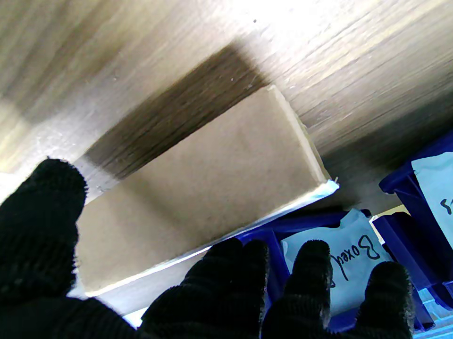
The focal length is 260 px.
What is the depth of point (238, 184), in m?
0.102
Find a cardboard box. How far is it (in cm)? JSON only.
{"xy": [241, 173], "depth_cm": 10.2}
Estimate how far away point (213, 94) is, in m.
0.121
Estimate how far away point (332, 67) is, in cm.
12.5
